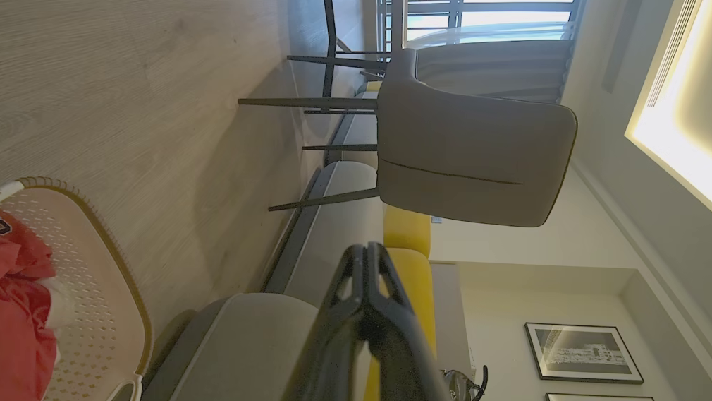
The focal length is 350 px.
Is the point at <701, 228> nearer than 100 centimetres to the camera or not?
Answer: Nope.
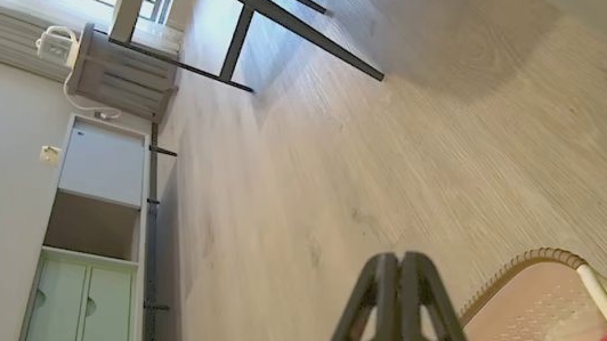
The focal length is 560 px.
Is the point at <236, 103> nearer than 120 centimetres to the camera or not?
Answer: Nope.
